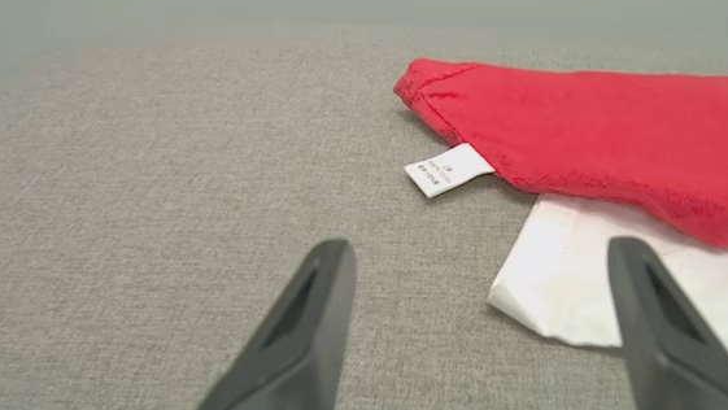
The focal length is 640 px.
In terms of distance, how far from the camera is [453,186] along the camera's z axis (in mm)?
261

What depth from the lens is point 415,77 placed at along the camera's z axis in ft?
1.02

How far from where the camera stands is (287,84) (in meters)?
0.37

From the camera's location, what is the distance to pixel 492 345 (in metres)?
0.20

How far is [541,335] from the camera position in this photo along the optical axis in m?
0.20

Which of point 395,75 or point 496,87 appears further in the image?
point 395,75

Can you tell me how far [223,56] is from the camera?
0.42 meters

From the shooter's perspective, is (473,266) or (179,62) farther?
(179,62)

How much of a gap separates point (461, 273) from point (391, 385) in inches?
2.02

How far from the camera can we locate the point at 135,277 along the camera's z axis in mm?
250

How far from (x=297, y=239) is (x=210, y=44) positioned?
0.24 m

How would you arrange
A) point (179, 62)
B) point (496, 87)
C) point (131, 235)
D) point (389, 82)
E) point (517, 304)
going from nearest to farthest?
point (517, 304), point (131, 235), point (496, 87), point (389, 82), point (179, 62)

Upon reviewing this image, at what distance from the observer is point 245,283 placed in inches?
9.39

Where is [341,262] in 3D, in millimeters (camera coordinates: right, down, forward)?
(-3, 9, 100)

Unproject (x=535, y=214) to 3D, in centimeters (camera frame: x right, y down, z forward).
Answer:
(6.7, 0.4, 24.4)

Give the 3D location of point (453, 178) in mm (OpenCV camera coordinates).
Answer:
(37, -11, 263)

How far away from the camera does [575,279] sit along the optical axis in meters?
0.21

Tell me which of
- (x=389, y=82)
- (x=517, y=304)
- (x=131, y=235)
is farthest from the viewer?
(x=389, y=82)

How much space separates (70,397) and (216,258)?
6.5 cm

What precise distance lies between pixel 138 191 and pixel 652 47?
311mm

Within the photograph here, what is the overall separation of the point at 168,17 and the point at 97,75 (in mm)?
417

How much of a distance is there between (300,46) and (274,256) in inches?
8.56

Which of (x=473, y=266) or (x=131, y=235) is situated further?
(x=131, y=235)
